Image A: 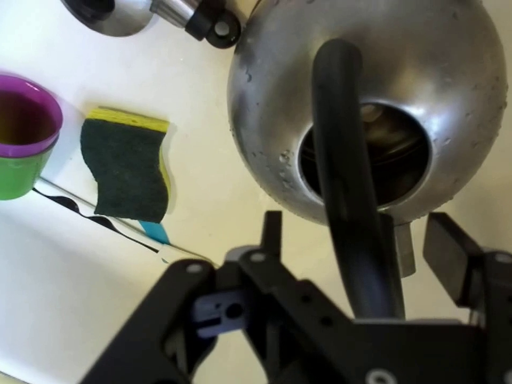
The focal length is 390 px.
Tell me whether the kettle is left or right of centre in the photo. right
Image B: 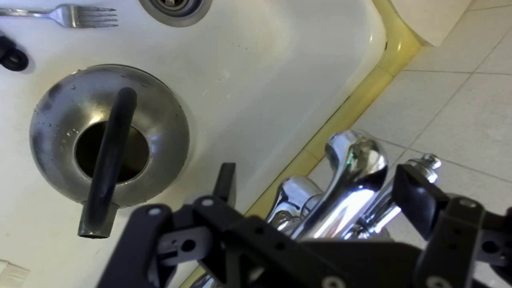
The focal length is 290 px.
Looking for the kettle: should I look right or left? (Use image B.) left
